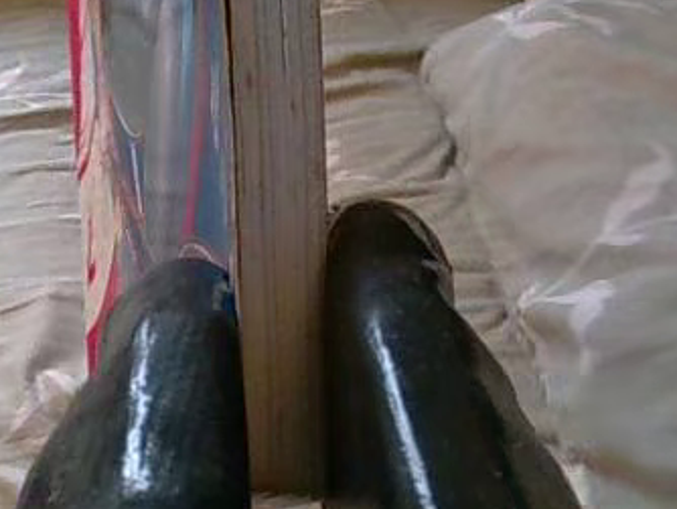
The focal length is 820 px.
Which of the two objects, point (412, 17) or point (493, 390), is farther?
point (412, 17)

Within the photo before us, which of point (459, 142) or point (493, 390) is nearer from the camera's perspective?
point (493, 390)

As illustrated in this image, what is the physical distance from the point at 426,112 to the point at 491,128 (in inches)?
5.07

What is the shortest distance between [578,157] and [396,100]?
0.236 meters

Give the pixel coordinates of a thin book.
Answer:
(205, 80)

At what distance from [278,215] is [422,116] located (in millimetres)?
619

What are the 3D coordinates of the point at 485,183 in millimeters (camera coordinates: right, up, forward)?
(96, 46, 567)

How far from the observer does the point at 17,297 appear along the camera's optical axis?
544 millimetres

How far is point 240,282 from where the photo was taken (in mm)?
84

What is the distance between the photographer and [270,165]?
0.088 meters

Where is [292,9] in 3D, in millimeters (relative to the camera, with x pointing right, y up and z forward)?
(-5, 26, 92)

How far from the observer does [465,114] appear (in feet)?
2.011

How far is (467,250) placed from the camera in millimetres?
578

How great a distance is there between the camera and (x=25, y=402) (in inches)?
18.58

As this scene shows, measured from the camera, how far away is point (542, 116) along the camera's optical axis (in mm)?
540

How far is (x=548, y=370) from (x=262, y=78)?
0.392m

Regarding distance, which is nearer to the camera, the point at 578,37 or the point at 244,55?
the point at 244,55

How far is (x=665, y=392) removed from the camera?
38.0 centimetres
